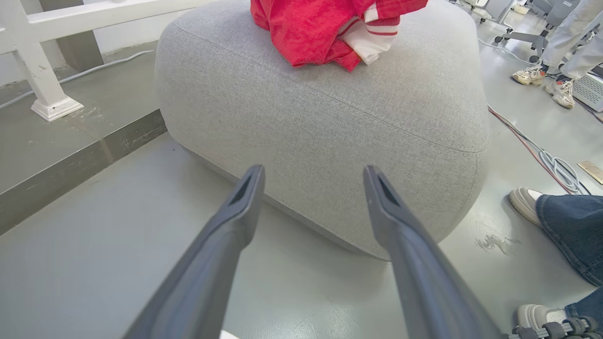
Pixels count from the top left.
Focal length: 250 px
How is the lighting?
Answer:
The scene is brightly lit.
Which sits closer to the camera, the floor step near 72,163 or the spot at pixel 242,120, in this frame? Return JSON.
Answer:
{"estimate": "spot at pixel 242,120"}
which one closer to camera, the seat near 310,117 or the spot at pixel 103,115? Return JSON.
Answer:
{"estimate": "seat near 310,117"}
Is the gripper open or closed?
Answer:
Open
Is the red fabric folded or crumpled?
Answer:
Crumpled
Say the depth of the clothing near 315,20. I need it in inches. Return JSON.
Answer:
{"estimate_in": 11.3}
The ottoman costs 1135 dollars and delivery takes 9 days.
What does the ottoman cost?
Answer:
The ottoman costs 1135 dollars.
